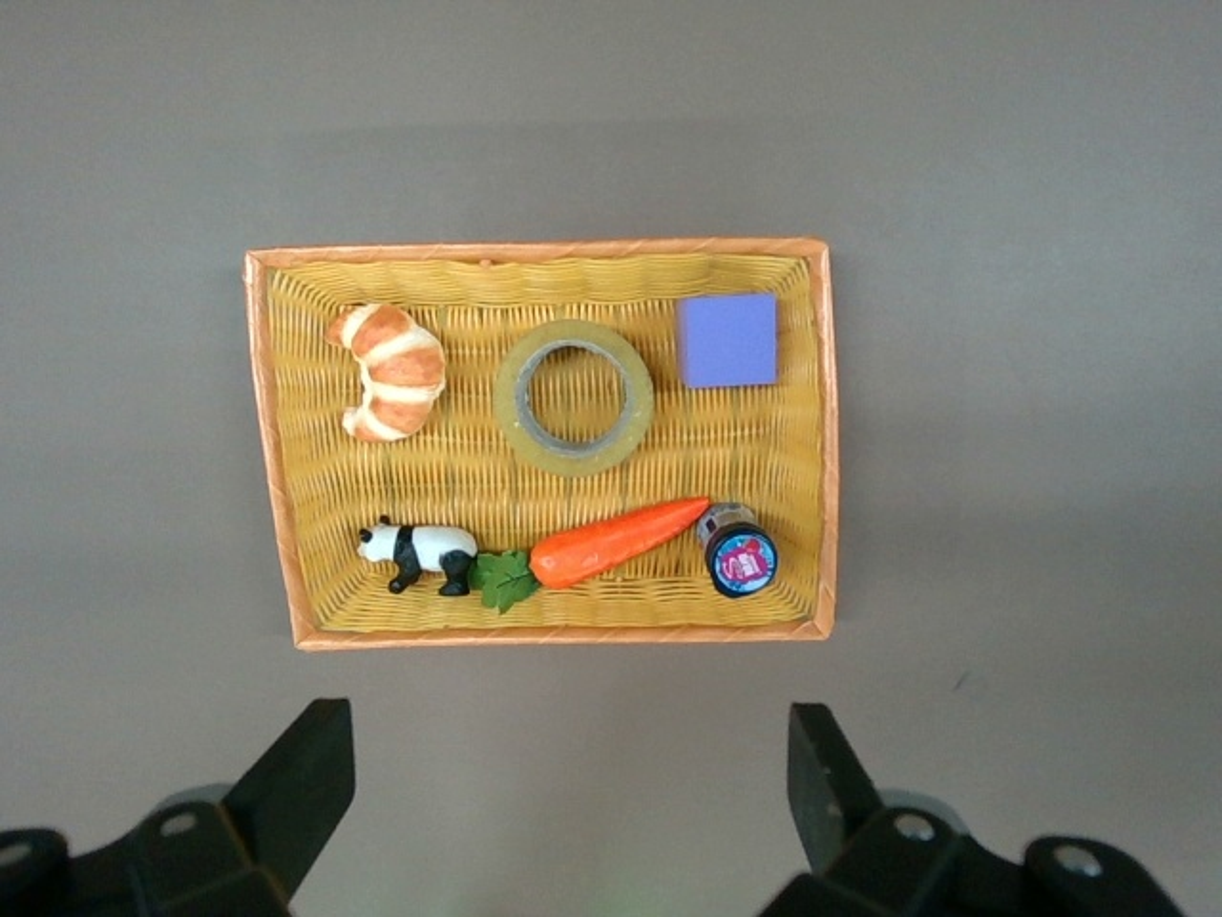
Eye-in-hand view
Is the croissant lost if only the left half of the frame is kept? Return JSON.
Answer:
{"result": "no"}
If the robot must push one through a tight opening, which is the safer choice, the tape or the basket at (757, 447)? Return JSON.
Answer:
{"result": "the tape"}
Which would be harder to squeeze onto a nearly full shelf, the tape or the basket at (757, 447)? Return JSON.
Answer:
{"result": "the basket"}
